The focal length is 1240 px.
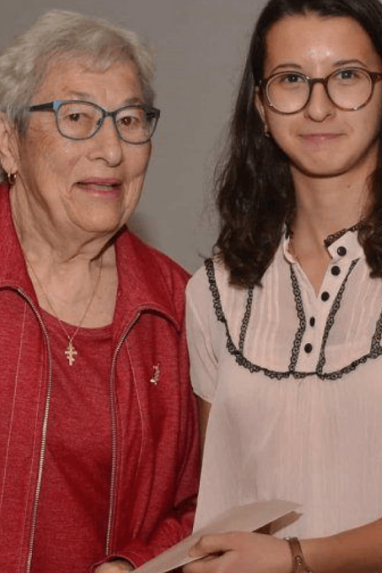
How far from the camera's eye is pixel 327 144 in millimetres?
2093

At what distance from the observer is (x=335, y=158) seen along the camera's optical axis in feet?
6.87

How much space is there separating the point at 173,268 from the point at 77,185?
326 millimetres

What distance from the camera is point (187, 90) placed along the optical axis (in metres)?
3.25

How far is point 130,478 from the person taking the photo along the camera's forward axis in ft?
7.69

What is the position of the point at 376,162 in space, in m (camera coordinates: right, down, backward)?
(0.33, -0.22, -2.17)

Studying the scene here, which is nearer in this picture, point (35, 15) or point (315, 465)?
point (315, 465)

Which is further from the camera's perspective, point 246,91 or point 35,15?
point 35,15

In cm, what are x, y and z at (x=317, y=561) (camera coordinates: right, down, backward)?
(21, 45, -201)

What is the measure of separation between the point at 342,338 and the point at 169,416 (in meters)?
0.45

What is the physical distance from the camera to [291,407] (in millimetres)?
2101

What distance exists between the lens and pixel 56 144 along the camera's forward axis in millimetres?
2293

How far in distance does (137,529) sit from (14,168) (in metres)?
0.73

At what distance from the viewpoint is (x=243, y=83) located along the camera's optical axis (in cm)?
231

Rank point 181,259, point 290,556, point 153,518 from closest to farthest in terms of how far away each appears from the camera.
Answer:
point 290,556 → point 153,518 → point 181,259

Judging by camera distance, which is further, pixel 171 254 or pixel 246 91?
pixel 171 254

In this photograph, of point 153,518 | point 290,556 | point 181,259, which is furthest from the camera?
point 181,259

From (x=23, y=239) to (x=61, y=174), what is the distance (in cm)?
18

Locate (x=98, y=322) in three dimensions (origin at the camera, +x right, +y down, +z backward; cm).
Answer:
(-18, 7, -240)

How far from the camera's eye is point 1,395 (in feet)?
7.44

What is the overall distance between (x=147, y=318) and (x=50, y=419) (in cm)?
30

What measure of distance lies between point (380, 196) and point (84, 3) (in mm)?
1415

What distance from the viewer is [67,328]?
236cm
